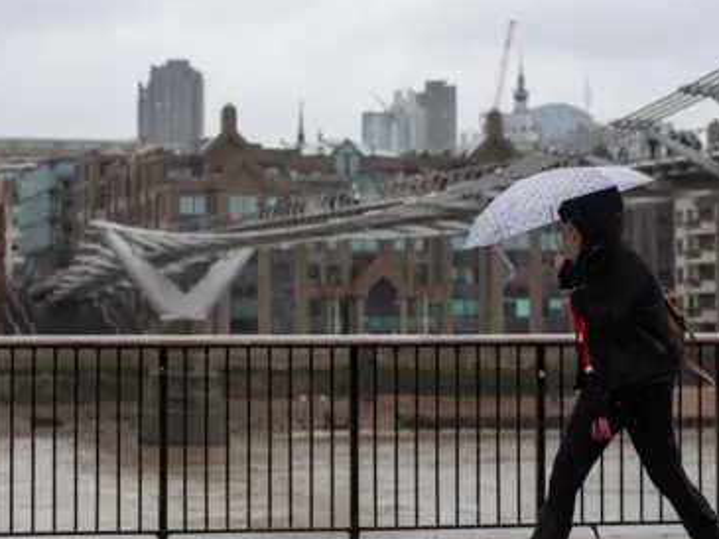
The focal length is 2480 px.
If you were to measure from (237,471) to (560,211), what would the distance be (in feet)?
127

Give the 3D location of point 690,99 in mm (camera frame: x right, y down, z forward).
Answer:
(10130, -5223, 76330)

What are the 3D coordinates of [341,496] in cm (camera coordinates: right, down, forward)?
(-25, 315, 3440)

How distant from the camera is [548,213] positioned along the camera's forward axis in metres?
9.68

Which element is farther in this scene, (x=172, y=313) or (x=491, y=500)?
(x=172, y=313)

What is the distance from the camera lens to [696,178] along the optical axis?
228ft

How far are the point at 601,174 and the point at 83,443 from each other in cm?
4733

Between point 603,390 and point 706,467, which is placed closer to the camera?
point 603,390

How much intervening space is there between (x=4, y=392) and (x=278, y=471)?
35.3 meters

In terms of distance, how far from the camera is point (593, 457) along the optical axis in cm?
986

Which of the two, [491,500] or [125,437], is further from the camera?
[125,437]

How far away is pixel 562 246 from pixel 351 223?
2599 inches

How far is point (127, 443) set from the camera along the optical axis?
5994 centimetres

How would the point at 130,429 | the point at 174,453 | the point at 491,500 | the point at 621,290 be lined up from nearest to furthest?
the point at 621,290
the point at 491,500
the point at 174,453
the point at 130,429

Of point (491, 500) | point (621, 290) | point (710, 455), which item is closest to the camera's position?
point (621, 290)

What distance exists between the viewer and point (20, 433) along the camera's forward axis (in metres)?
60.9

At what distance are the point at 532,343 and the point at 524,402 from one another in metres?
61.8

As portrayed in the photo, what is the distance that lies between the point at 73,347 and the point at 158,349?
0.50 m

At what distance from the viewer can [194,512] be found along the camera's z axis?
3422 cm

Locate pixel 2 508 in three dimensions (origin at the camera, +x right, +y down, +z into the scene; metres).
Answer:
(-4.73, 3.18, 32.84)

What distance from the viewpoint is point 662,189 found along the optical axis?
71007mm

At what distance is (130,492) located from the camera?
137ft

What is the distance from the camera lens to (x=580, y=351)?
9888 mm
